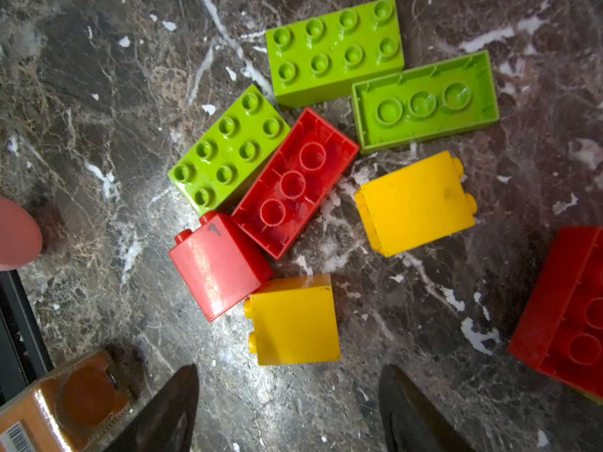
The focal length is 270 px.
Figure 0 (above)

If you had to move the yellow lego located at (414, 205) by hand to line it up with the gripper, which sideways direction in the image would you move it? Left
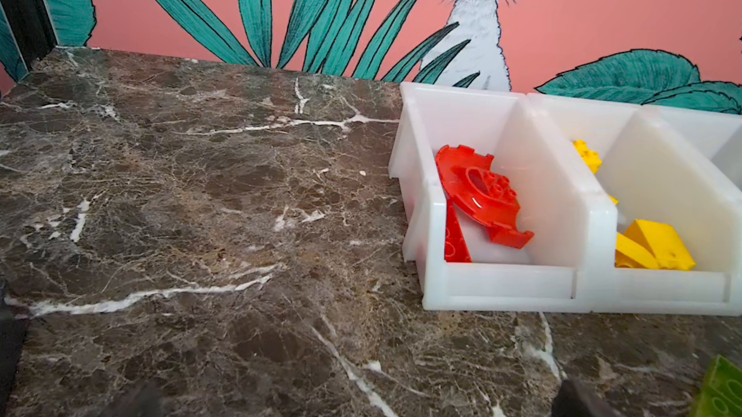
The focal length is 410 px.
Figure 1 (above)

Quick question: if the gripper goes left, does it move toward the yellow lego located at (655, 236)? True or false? False
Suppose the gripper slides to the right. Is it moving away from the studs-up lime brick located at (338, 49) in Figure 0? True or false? False
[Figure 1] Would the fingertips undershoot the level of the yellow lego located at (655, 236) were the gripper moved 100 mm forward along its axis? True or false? True
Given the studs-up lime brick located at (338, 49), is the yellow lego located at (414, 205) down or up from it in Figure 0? Down
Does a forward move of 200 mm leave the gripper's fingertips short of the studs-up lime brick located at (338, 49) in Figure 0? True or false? False
